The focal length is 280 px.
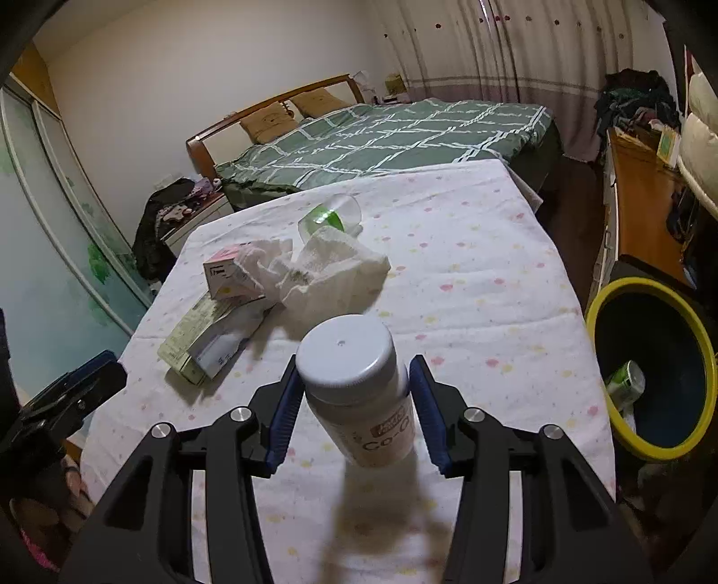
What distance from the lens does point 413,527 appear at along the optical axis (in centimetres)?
11.7

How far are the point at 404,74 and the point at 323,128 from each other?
1.60 m

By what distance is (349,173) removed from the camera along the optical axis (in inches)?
41.15

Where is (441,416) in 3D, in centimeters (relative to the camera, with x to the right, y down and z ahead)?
(2.6, 3.7, 7.4)

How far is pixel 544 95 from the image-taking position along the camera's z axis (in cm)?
161.6

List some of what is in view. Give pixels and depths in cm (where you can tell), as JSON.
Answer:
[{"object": "white pill bottle", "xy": [359, 387], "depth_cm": 9.0}, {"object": "tabletop", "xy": [471, 288], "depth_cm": 23.3}, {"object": "yellow-rimmed bin", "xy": [599, 310]}]

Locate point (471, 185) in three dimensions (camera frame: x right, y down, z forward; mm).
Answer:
(160, -149, 338)

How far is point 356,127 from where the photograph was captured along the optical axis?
174.3cm

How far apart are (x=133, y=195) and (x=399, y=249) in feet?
7.84

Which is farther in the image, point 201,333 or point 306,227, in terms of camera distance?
point 306,227

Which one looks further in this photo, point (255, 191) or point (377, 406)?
point (255, 191)

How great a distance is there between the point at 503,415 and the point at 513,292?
11.1cm

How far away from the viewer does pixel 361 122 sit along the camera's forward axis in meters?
1.86

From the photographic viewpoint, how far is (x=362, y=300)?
26.2cm

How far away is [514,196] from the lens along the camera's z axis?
0.30m

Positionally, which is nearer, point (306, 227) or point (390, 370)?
point (390, 370)

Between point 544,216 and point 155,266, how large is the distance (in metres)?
2.73

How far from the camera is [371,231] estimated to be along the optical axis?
341mm
